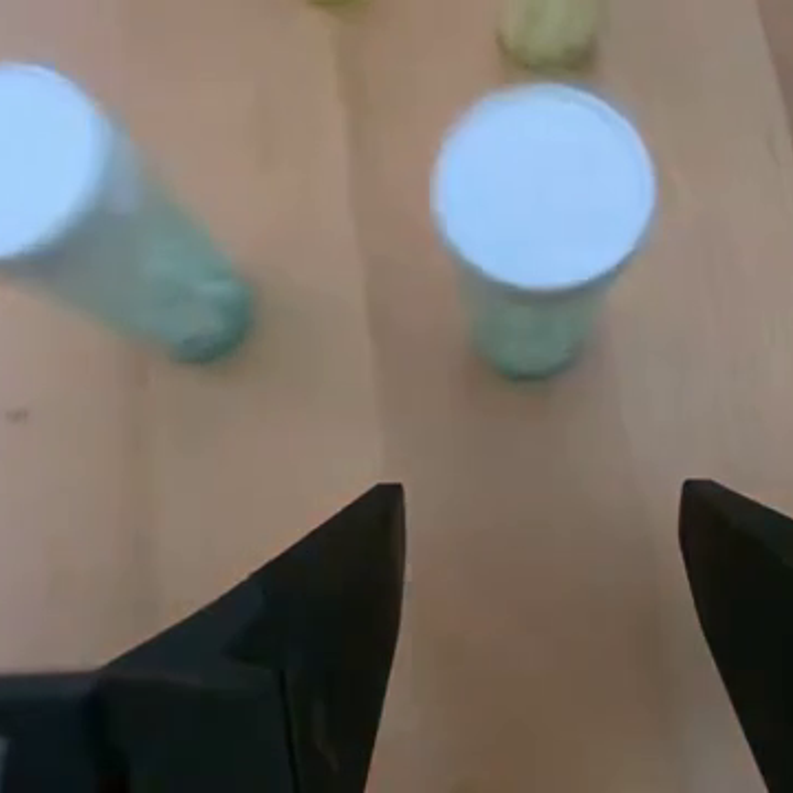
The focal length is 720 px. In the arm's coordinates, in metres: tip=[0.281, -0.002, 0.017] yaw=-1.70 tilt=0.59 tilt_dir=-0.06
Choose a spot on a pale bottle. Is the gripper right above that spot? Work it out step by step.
Pale bottle: pixel (545, 221)
Going straight down, the gripper lands at: (542, 528)
Gap right in the image ≈ -0.002 m
Gap up in the image ≈ 0.032 m
Image right, in the arm's axes = (cos(yaw), sin(yaw)) = (cos(-1.70), sin(-1.70)) = (-0.129, -0.992)
Image up, in the arm's axes = (-sin(yaw), cos(yaw)) = (0.992, -0.129)
Move = gap right × image right + gap up × image up = -0.002 × (-0.129, -0.992) + 0.032 × (0.992, -0.129) = (0.032, -0.002) m
New position = tip + move = (0.281, -0.002) + (0.032, -0.002) = (0.313, -0.004) m
Distance to move = √(0.032² + (-0.002)²) = 0.032 m
Lined up (within 0.02 m)? 0.032 ≥ 0.02, so no
